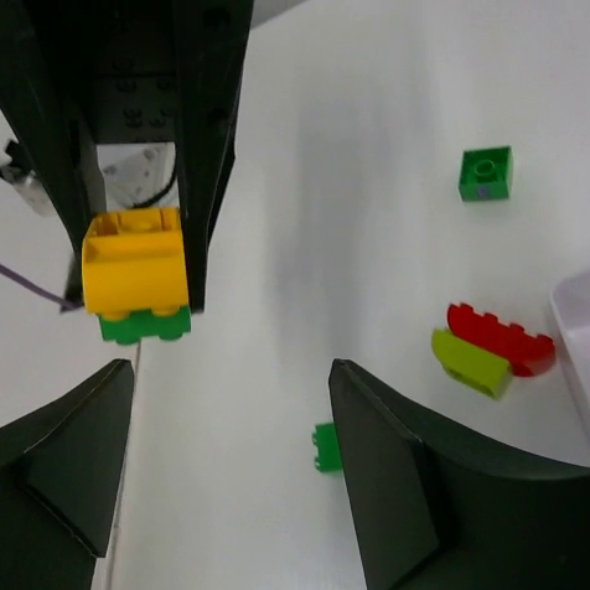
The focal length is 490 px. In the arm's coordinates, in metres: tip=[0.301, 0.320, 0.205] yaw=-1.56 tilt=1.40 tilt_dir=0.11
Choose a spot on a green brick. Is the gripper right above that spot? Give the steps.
Green brick: pixel (325, 439)
Spot straight below the gripper: (402, 478)
Gap right in the image ~ -0.040 m
Gap up in the image ~ 0.024 m
Image right, in the arm's axes = (cos(yaw), sin(yaw)) = (cos(-1.56), sin(-1.56)) = (0.011, -1.000)
Image up, in the arm's axes = (-sin(yaw), cos(yaw)) = (1.000, 0.011)
Move = gap right * image right + gap up * image up = -0.040 * (0.011, -1.000) + 0.024 * (1.000, 0.011) = (0.024, 0.040) m
New position = tip + move = (0.301, 0.320) + (0.024, 0.040) = (0.325, 0.360) m
Distance to move = sqrt(0.024**2 + 0.040**2) = 0.047 m
Lined up (within 0.02 m)? 0.047 >= 0.02, so no
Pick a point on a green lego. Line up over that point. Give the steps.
Green lego: pixel (485, 179)
Spot straight below the gripper: (402, 478)
Gap right in the image ~ 0.097 m
Gap up in the image ~ 0.190 m
Image right, in the arm's axes = (cos(yaw), sin(yaw)) = (cos(-1.56), sin(-1.56)) = (0.011, -1.000)
Image up, in the arm's axes = (-sin(yaw), cos(yaw)) = (1.000, 0.011)
Move = gap right * image right + gap up * image up = 0.097 * (0.011, -1.000) + 0.190 * (1.000, 0.011) = (0.191, -0.095) m
New position = tip + move = (0.301, 0.320) + (0.191, -0.095) = (0.492, 0.225) m
Distance to move = sqrt(0.191**2 + (-0.095)**2) = 0.213 m
Lined up to begin with (within 0.02 m)? 0.213 >= 0.02, so no
